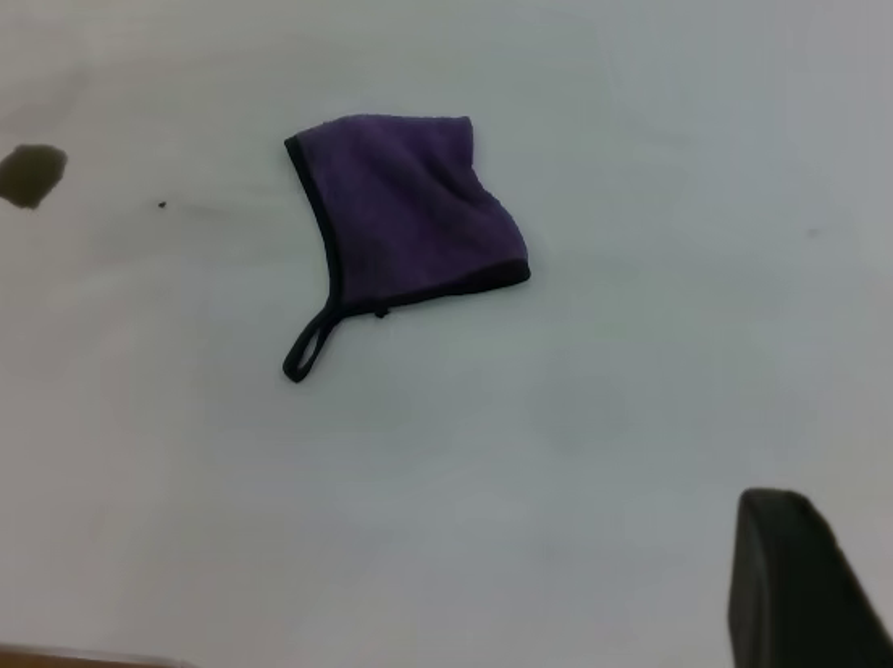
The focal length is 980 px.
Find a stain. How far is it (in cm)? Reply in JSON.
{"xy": [29, 171], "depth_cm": 57.4}
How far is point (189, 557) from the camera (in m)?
0.465
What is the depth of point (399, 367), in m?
0.516
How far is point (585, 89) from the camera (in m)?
0.617
